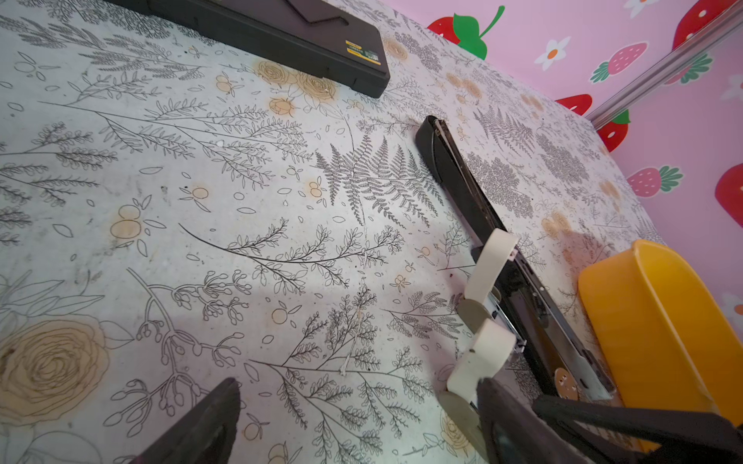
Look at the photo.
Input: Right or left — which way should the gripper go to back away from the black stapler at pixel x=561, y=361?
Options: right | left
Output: left
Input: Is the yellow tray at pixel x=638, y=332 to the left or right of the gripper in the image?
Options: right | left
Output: right
